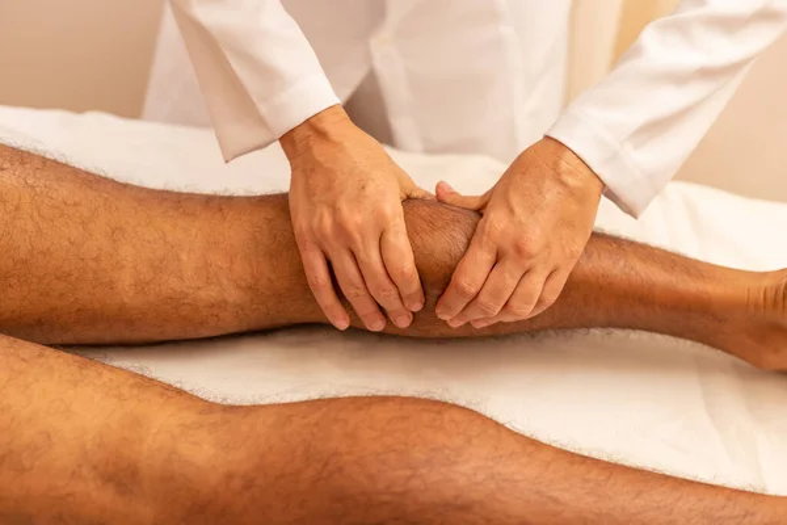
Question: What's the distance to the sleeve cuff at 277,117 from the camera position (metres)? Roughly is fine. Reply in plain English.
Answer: Along the camera's viewing axis, the sleeve cuff at 277,117 is 1.08m out.

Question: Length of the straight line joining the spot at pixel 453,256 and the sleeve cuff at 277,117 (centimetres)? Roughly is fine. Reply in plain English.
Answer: Taking depth into account, the spot at pixel 453,256 and the sleeve cuff at 277,117 are 19cm apart.

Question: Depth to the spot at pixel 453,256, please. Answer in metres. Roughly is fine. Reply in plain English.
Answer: The camera is separated from the spot at pixel 453,256 by 1.04m.

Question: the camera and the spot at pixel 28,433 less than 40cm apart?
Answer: No

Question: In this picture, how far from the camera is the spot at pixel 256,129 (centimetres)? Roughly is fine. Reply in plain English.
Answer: From where the picture was taken, the spot at pixel 256,129 is about 113cm away.

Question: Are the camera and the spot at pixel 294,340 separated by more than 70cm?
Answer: Yes

